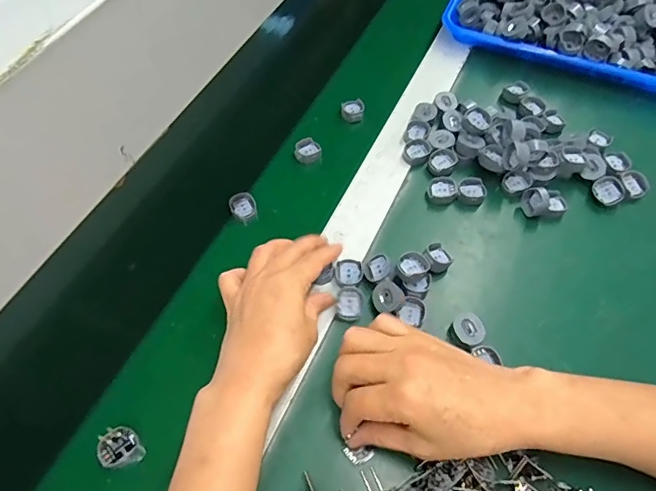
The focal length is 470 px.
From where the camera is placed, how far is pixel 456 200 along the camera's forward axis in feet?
1.586

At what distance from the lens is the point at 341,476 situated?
1.144ft

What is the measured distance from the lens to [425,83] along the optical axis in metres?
0.560

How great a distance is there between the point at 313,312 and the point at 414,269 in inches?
4.03

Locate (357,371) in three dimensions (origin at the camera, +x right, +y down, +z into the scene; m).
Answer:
(0.021, 0.089, 0.332)

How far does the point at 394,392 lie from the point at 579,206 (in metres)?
0.313

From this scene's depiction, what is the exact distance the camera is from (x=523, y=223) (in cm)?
47.1

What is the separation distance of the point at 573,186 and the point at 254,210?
0.335 metres

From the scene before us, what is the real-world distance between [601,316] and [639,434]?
15.1cm

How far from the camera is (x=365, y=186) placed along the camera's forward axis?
0.489 m

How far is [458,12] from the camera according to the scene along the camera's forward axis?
23.70 inches

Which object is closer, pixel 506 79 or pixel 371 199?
pixel 371 199

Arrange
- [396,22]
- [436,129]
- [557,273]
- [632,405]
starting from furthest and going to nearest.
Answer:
[396,22] → [436,129] → [557,273] → [632,405]

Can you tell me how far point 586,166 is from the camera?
484mm

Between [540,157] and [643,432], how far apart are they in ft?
0.891

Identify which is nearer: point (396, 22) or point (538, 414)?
point (538, 414)

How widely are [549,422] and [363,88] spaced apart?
1.403 feet

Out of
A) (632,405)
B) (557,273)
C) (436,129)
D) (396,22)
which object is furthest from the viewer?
(396,22)

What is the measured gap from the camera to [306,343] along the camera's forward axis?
0.349 meters

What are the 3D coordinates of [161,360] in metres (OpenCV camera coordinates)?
(-0.141, 0.097, 0.394)

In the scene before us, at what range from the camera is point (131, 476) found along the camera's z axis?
365 mm

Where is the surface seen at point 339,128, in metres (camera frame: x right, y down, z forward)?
(0.014, -0.139, 0.557)

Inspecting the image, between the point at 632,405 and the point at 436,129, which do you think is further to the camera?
the point at 436,129
